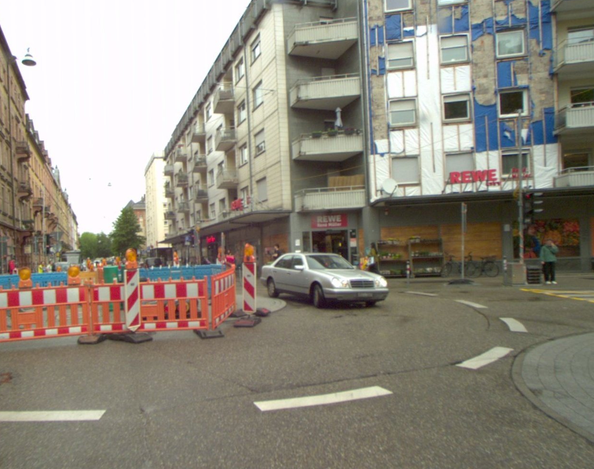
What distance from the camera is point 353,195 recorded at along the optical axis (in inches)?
882

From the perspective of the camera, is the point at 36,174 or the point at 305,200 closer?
the point at 305,200

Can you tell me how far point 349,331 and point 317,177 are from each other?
1559 cm

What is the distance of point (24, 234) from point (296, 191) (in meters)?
25.8

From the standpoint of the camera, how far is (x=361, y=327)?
9495mm

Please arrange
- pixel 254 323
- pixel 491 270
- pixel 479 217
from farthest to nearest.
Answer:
pixel 479 217, pixel 491 270, pixel 254 323

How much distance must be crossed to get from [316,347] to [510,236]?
56.8ft

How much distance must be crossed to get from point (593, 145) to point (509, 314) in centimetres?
1637

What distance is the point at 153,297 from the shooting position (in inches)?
293

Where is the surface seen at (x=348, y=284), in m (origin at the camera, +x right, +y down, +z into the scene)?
(1.22, 1.32, 11.75)

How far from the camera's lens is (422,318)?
10605mm

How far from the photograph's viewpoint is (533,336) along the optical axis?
28.7 ft

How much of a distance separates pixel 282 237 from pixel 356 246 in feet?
12.9

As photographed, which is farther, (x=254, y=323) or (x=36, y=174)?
(x=36, y=174)

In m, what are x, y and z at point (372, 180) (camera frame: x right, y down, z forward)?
(3.39, -2.54, 22.28)

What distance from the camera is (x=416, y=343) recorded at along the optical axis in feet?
26.4

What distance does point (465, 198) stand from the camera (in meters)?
20.4

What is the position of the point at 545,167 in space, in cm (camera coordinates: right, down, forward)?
(1083, -294, 2254)

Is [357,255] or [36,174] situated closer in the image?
[357,255]

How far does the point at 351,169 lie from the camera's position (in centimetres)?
2368

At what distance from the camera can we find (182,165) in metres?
46.5

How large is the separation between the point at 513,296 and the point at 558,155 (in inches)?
412

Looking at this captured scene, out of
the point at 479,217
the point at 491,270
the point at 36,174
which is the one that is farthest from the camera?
the point at 36,174
